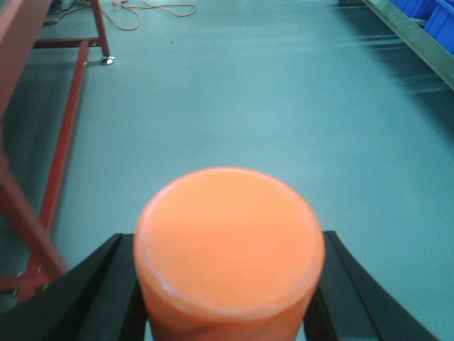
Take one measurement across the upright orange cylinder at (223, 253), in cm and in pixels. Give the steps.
Real size ~ 5.2 cm
Opposite edges: (134, 253), (324, 253)
Size in the image = 324 - 134 = 190 px
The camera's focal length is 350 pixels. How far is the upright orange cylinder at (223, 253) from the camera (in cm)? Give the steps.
Distance from the camera = focal length * real size / size in the image = 350 * 5.2 / 190 = 9.6 cm
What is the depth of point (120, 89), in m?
1.844
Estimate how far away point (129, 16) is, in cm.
246.0
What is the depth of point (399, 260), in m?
1.172
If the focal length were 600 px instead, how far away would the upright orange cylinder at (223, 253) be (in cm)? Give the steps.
Distance from the camera = focal length * real size / size in the image = 600 * 5.2 / 190 = 16.4 cm
